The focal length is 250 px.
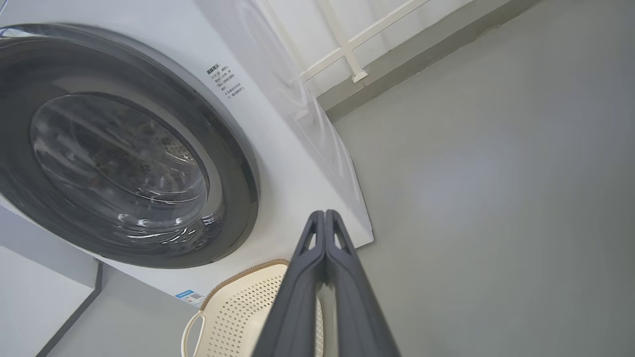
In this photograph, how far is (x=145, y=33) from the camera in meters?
0.287

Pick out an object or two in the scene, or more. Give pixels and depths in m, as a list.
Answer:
- cream basket [237, 318]: 0.606 m
- white railing [347, 44]: 1.018 m
- white washing machine [278, 129]: 0.370 m

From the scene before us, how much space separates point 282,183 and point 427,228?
13.13 inches

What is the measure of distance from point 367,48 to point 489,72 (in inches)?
21.22

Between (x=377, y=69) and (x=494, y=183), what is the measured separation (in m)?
0.790

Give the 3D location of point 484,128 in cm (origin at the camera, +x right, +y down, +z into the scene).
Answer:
(44.7, -13.5, 63.4)

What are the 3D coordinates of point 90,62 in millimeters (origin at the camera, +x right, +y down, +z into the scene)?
(-268, -140, 278)

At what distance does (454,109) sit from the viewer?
0.755m

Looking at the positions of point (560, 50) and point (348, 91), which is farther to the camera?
point (348, 91)

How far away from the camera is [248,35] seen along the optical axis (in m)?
0.387

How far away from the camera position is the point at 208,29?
288 millimetres

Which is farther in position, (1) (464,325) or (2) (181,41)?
(1) (464,325)

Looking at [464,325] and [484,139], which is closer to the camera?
[464,325]

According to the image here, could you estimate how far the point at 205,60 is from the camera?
0.308 metres

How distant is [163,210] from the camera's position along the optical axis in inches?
19.55

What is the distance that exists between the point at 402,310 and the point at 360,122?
75.4cm

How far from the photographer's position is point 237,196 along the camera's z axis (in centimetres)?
40.2

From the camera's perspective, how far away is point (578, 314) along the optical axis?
12.30 inches
